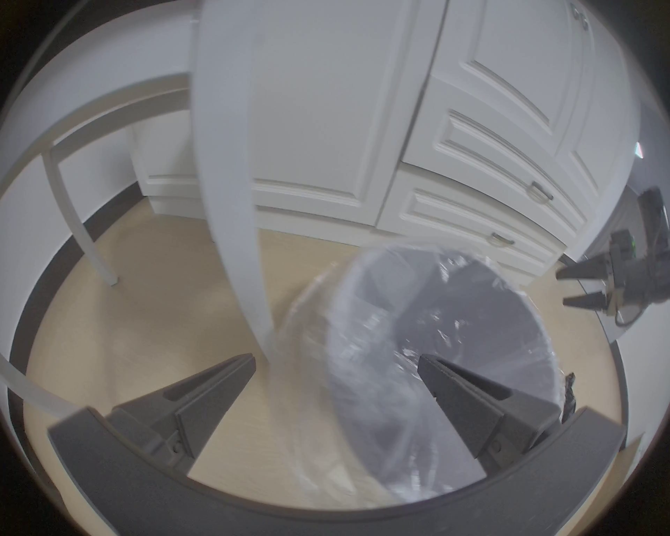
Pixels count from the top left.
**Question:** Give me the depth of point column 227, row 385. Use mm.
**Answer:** About 65 mm.

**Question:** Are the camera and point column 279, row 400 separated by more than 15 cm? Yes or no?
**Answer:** Yes.

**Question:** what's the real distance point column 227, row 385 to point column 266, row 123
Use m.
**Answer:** About 0.43 m.

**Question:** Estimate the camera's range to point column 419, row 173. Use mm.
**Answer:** About 346 mm.

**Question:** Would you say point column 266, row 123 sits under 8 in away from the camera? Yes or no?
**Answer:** No.

